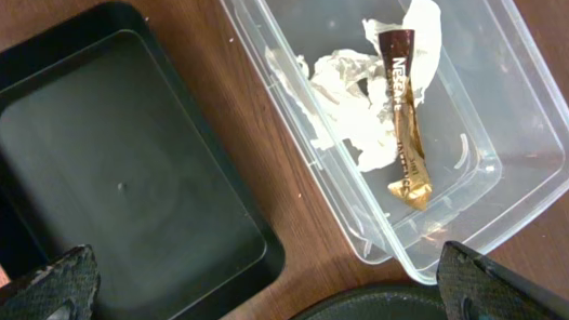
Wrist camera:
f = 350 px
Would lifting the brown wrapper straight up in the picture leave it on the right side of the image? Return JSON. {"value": "yes"}
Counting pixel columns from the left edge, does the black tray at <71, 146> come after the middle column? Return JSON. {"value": "no"}
